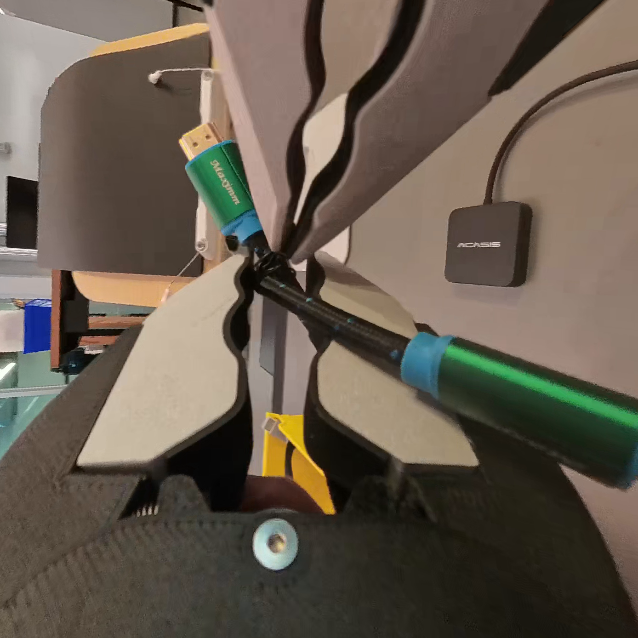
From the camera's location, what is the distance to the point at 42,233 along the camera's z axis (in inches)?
21.63

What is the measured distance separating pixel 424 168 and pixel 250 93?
12.45 inches

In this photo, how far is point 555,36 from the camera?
6.6 centimetres

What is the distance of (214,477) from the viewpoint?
75mm

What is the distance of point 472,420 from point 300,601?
0.044 metres

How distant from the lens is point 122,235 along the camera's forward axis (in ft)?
1.458

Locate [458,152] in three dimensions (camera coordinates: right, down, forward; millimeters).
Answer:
(117, -145, 320)

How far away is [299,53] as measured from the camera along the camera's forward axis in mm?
68

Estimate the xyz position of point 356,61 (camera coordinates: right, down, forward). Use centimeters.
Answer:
(4.4, -32.2, 43.9)

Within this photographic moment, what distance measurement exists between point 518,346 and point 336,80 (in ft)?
1.338

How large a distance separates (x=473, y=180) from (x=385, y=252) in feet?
0.387

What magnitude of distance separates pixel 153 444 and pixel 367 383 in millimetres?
43

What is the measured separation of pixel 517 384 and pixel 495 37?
2.39 inches

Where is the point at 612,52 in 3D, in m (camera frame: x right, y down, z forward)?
(0.172, -0.160, 0.226)

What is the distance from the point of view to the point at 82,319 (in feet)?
5.156

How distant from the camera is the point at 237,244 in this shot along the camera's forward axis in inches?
4.86

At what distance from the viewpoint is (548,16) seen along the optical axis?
0.064 metres

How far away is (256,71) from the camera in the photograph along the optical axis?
0.230 ft
